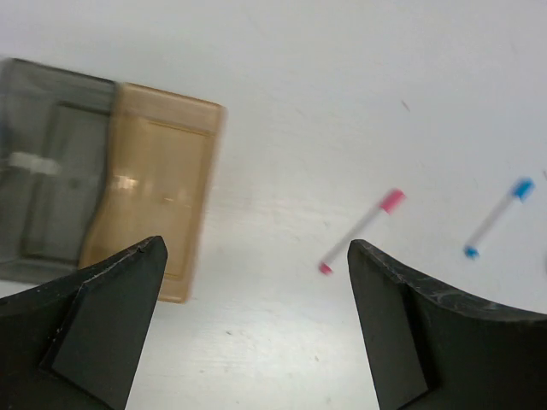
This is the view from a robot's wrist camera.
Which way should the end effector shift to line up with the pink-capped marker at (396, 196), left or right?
I'd say right.
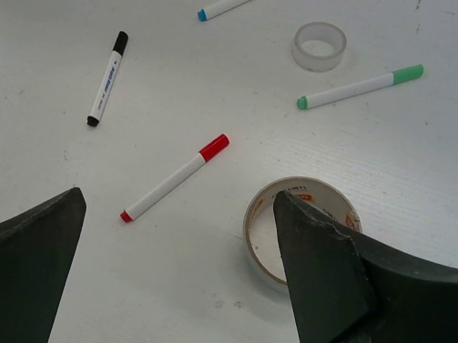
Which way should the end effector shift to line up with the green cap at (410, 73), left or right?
I'd say right.
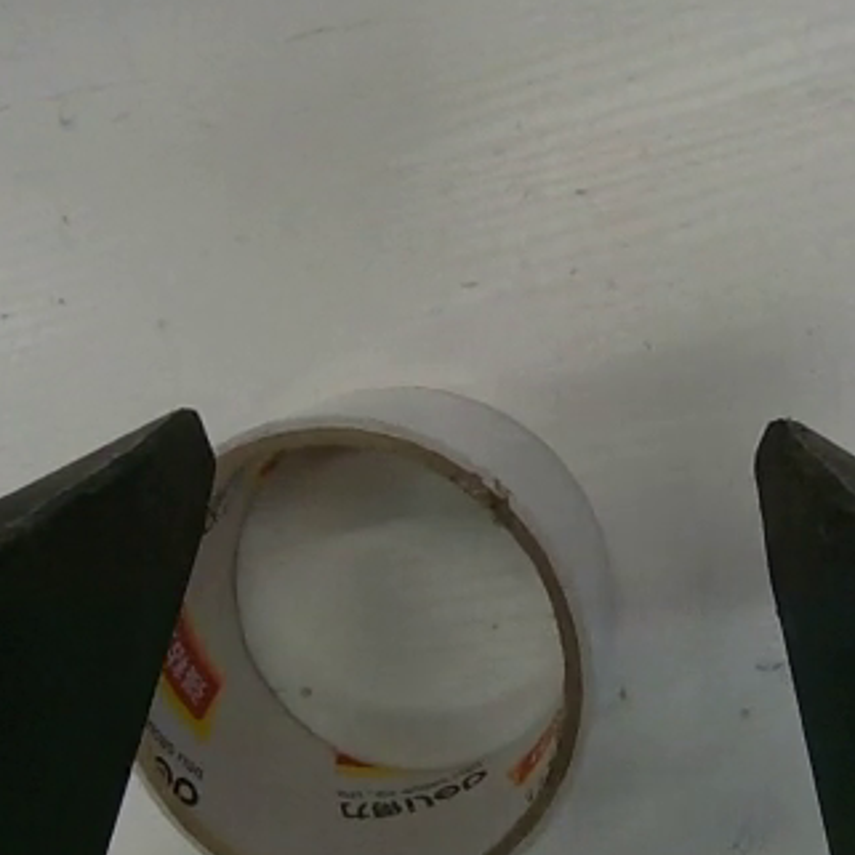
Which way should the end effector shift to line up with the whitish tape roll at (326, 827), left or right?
I'd say left.
